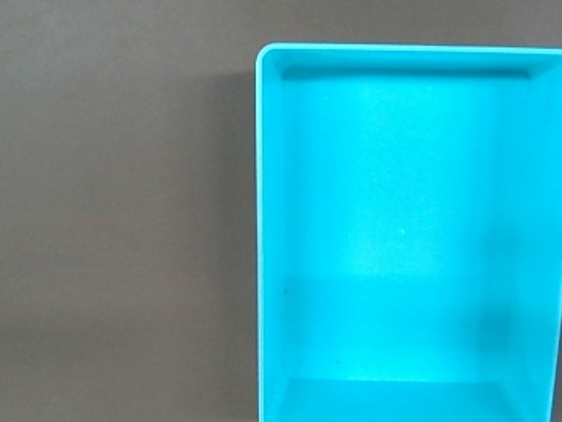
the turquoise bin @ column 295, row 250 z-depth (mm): 553
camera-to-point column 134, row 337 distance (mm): 589
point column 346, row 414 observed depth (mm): 517
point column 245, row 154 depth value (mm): 547
